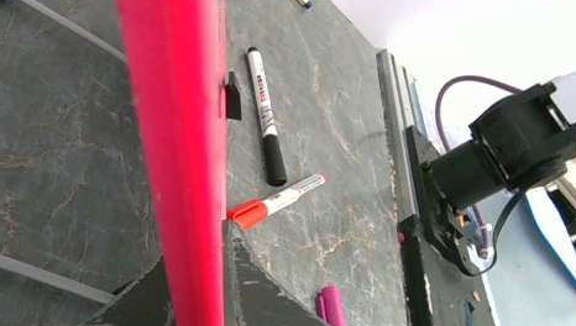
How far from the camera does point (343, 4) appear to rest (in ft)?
2.59

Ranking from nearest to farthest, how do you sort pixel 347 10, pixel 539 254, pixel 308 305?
pixel 308 305 < pixel 347 10 < pixel 539 254

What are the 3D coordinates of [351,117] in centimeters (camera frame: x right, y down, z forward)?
(6.3, -4.6, 56.7)

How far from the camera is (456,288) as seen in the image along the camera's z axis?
0.52 meters

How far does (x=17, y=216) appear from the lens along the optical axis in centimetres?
20.1

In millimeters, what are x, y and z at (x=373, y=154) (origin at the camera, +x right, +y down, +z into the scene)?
(84, -8, 557)

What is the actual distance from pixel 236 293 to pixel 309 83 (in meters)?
0.45

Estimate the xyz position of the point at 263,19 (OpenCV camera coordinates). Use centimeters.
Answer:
(-2.5, -14.1, 52.7)

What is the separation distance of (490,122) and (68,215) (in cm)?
45.0

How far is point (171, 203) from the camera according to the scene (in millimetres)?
58

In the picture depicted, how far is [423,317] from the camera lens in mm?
447

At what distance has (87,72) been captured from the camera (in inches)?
11.02

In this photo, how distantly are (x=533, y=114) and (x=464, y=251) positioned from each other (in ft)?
0.48

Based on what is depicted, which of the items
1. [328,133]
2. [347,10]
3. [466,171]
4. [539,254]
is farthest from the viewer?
[539,254]

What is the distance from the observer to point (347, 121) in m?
0.55

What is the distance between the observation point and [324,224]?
397mm

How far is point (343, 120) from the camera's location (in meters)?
0.54

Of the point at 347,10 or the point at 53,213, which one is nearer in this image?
the point at 53,213

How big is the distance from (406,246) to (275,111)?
18.1cm

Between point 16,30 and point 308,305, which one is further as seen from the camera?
point 308,305

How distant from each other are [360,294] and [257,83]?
0.17m

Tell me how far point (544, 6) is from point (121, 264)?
2.510 feet

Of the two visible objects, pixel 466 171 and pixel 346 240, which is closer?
pixel 346 240
